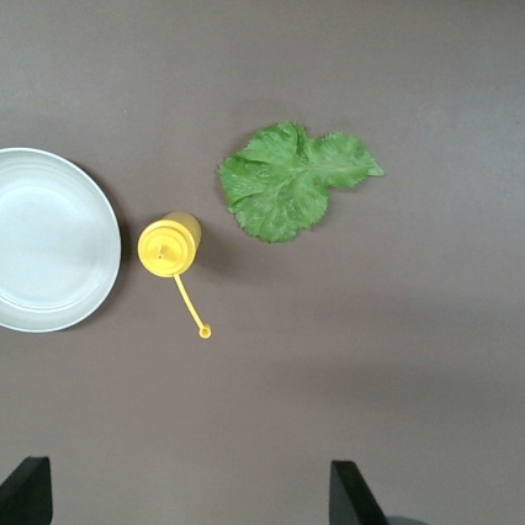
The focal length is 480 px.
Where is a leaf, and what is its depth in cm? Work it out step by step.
Position in the image: (279, 179)
Endpoints: (234, 215), (346, 134)
Apparent size = √((346 − 234)² + (215 − 134)²) = 138 px
Real size ≈ 14.4 cm
Distance = focal length × real size / apparent size = 480 × 14.4 / 138 = 50.1 cm
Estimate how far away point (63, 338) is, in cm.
55.8
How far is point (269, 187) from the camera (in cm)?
50.9
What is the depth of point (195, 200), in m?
0.52
